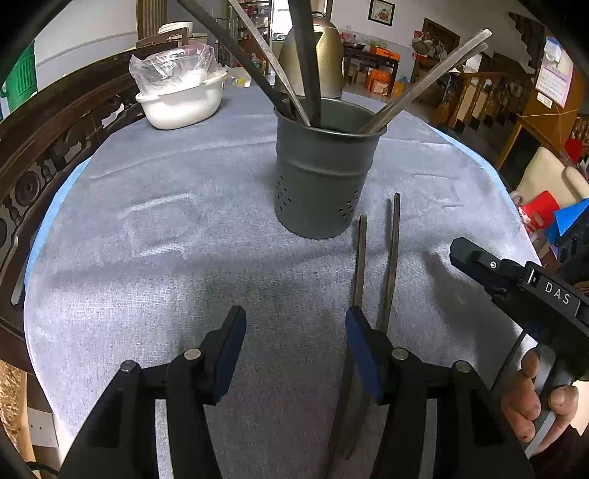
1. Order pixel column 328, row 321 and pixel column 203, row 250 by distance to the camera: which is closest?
pixel column 328, row 321
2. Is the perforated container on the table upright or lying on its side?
Upright
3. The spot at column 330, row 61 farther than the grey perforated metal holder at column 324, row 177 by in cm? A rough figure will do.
around 18 centimetres
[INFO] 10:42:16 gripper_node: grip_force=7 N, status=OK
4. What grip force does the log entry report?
7 N
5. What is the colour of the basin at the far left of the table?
White
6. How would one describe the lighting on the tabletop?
Soft and fairly even
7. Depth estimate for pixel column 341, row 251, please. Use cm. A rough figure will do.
around 19 centimetres
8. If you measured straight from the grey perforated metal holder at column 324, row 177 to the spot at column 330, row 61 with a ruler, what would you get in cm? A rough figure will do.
around 38 centimetres
